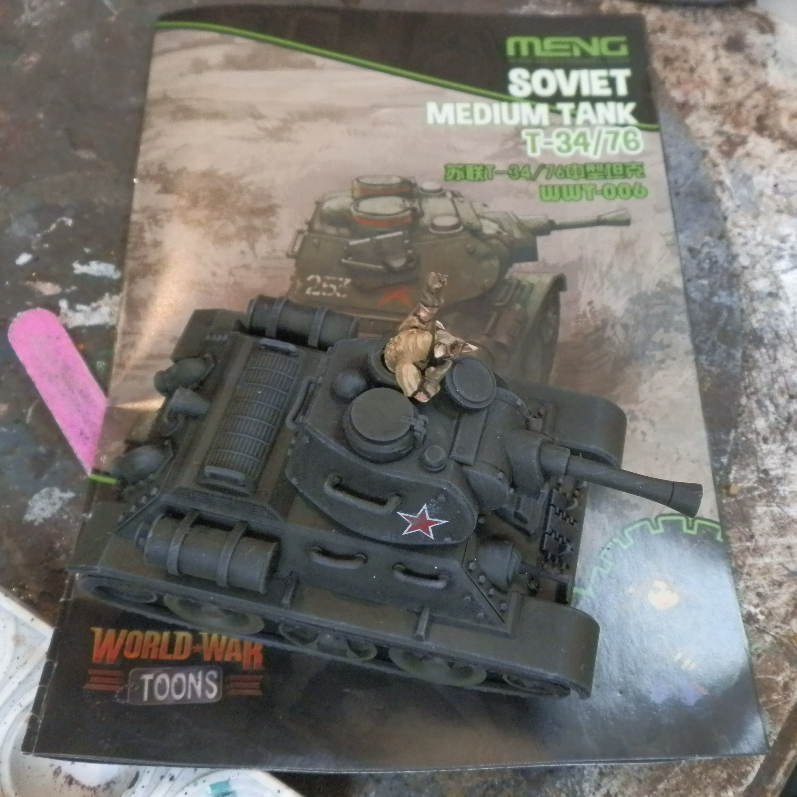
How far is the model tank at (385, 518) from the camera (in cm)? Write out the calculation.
Endpoints: (178, 347), (696, 514)
Physical size: about 10.3 cm
Size in pixels = sqrt((696 - 178)^2 + (514 - 347)^2) = 544 px
Focal length: about 860 px
Distance = focal length * physical size / size in pixels = 860 * 10.3 / 544 = 16.3 cm
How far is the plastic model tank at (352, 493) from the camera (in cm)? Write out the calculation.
Endpoints: (178, 347), (694, 516)
Physical size: about 10.3 cm
Size in pixels = sqrt((694 - 178)^2 + (516 - 347)^2) = 543 px
Distance = focal length * physical size / size in pixels = 860 * 10.3 / 543 = 16.3 cm
